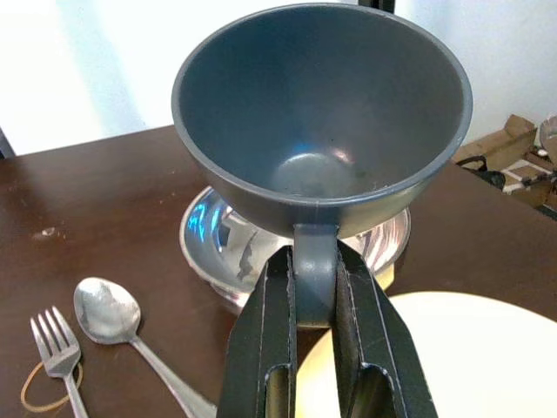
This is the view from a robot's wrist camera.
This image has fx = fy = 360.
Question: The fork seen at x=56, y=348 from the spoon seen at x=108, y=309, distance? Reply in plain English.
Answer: The distance of the fork seen at x=56, y=348 from the spoon seen at x=108, y=309 is about 0.043 m.

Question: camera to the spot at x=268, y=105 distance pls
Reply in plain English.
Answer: The distance from the camera to the spot at x=268, y=105 is 0.160 m.

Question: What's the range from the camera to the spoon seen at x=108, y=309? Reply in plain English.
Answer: The distance between the lens and the spoon seen at x=108, y=309 is 0.263 m.

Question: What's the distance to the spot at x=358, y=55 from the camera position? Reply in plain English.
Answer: The spot at x=358, y=55 has a depth from the camera of 0.143 m.

